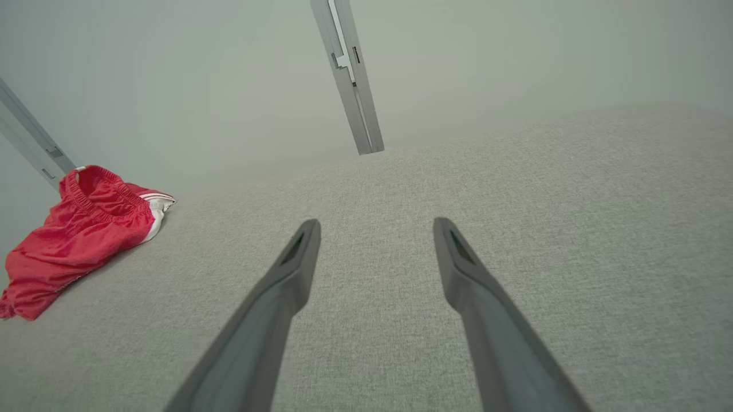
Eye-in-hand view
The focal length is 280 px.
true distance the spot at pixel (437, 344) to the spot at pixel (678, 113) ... 44.8 cm
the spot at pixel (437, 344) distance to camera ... 18.7 cm
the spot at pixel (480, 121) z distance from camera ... 70.5 cm
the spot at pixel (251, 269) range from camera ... 29.1 cm
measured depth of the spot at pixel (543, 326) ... 17.8 cm
